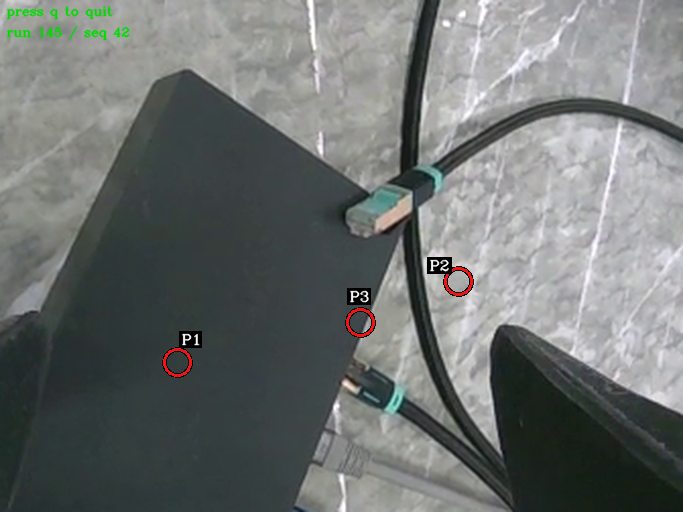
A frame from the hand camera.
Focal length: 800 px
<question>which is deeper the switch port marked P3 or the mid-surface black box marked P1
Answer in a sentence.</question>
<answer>The switch port, it's more distant.</answer>
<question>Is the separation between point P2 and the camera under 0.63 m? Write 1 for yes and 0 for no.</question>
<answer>1</answer>
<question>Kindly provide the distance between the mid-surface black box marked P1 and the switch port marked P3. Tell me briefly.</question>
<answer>Just about 0.070 m.</answer>
